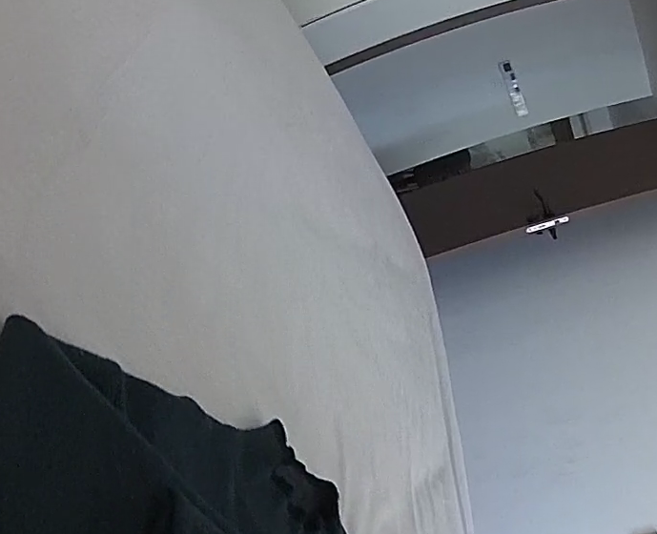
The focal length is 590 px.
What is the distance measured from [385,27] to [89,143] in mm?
2188

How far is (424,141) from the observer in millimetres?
3679

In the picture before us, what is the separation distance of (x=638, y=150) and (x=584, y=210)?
533 mm

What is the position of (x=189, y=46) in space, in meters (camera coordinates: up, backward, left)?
(0.240, -0.575, 0.139)

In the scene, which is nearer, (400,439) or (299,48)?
(400,439)

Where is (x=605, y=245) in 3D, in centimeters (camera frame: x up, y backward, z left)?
(13.9, -208.6, -104.7)

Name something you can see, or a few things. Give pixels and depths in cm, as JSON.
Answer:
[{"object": "dark doorway", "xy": [553, 168], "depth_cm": 236.9}, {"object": "dark teal knit garment", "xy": [67, 511], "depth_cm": 20.1}]

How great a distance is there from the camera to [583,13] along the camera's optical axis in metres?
2.982

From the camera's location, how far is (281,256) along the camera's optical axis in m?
0.572

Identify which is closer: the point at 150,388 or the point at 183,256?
the point at 150,388

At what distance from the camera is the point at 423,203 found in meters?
2.598

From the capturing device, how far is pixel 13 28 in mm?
312

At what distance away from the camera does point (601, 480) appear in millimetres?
1481

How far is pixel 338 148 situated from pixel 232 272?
631mm

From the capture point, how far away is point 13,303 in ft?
0.782

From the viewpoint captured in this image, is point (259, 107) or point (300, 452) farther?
point (259, 107)

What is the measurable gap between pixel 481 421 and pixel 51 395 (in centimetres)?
175.7

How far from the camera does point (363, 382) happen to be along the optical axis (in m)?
0.655
